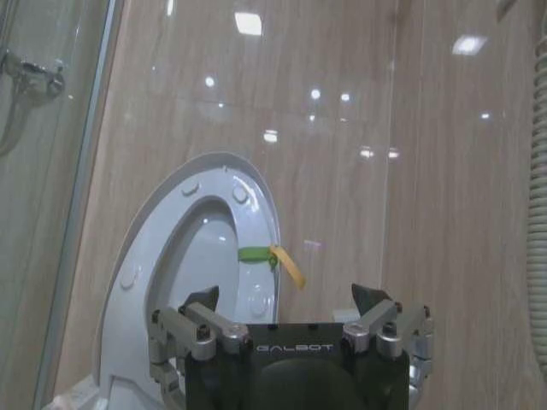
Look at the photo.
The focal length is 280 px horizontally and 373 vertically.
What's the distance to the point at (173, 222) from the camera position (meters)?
0.632 meters
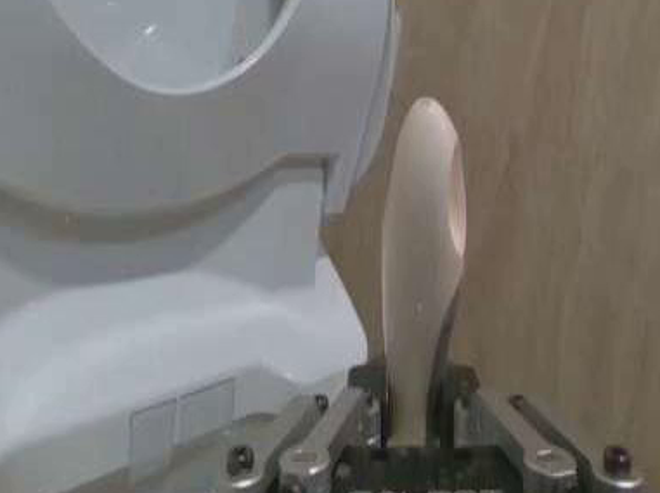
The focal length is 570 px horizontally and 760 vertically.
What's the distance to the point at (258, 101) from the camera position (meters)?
0.400 meters
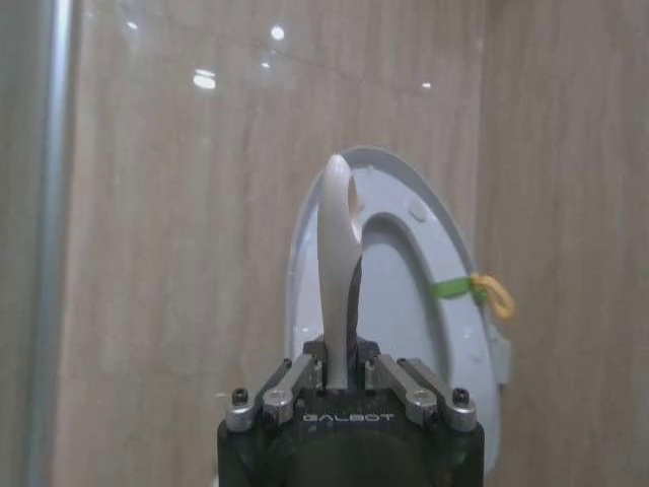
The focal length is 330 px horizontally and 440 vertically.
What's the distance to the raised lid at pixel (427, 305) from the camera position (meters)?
0.590 meters
